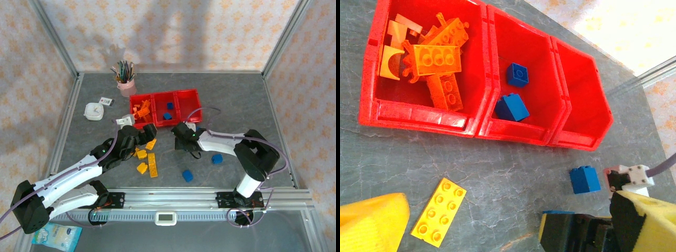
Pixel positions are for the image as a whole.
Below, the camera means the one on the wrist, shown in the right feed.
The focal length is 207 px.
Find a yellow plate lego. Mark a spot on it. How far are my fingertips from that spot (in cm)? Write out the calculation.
Where the fingertips would meet: pixel (508, 202), depth ≈ 9.4 cm
Yellow plate lego: pixel (438, 211), depth ≈ 22.0 cm
Ahead = object depth − fingertip depth = 22.0 − 9.4 = 12.6 cm
Right of the fingertips ≈ -7.2 cm
Down from the fingertips ≈ 5.7 cm
Distance = √(ahead² + right² + down²) = √(12.6² + (-7.2)² + 5.7²) = 15.6 cm
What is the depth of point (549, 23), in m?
0.532
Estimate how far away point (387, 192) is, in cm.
21.0
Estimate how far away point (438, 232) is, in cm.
20.8
